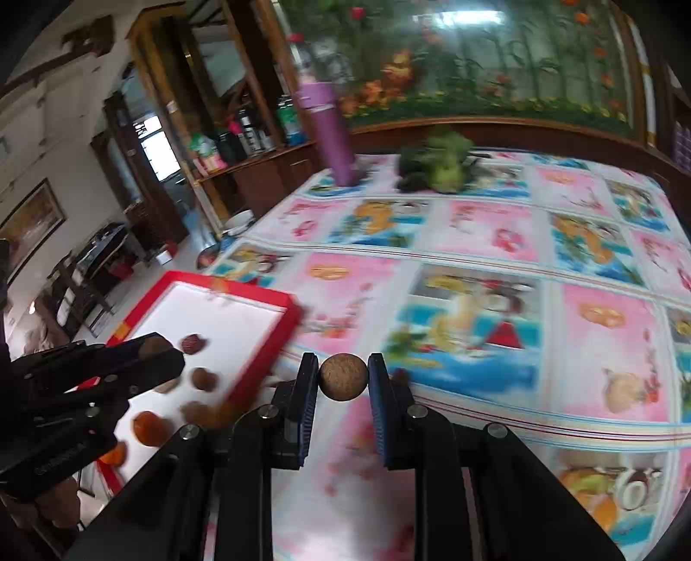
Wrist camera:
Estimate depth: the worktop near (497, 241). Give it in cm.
25.3

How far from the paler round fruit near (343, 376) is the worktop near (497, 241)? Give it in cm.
24.0

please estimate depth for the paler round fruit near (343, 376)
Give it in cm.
10.8

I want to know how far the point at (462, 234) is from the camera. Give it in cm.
28.0

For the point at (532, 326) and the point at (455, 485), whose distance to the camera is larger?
point at (532, 326)

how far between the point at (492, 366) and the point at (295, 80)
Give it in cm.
156.0

